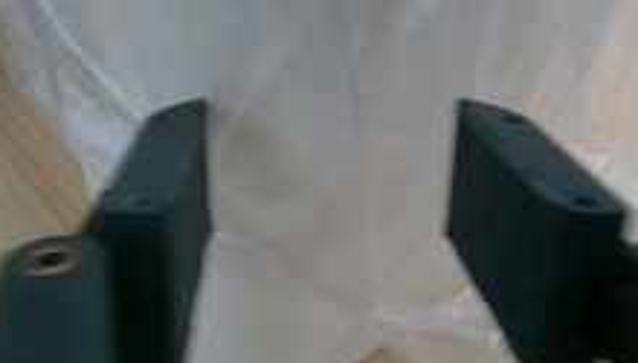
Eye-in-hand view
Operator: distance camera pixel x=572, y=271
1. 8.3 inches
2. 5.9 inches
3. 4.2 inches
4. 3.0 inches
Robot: 4. 3.0 inches
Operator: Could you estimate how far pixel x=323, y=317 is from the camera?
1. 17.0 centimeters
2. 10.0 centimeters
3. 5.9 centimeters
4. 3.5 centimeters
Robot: 1. 17.0 centimeters
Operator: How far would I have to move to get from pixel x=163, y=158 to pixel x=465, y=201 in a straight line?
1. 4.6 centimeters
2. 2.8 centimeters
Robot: 1. 4.6 centimeters
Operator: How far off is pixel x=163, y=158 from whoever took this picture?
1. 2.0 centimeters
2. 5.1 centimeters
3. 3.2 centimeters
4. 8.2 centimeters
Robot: 4. 8.2 centimeters
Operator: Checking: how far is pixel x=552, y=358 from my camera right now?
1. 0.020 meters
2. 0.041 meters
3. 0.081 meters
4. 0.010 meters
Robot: 3. 0.081 meters
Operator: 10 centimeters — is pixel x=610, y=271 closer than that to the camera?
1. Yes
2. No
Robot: 1. Yes
